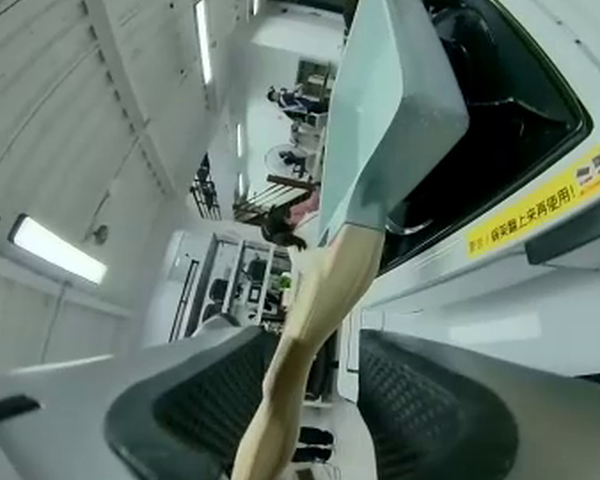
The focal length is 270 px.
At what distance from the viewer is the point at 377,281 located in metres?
0.235

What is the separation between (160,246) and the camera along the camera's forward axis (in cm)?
386.8

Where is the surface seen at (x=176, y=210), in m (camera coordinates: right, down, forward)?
(-1.948, -0.431, 4.039)

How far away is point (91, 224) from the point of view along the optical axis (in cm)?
242.3

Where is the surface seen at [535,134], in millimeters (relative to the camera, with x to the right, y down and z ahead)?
(101, -43, 86)

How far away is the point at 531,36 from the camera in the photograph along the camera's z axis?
7.7 centimetres

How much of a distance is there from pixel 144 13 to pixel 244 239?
123.22 inches

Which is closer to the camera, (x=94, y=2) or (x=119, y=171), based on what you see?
(x=94, y=2)

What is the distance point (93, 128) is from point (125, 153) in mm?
655

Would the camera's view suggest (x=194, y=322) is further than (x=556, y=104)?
Yes

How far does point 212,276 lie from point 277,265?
931 millimetres

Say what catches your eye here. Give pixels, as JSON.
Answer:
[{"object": "handle", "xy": [315, 290]}, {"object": "pan", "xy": [394, 95]}]

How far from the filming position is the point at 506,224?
0.324 feet

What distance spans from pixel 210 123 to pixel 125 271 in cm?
282.3

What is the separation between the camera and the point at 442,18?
150mm

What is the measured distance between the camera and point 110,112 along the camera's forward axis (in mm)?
2274

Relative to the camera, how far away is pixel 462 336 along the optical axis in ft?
0.708
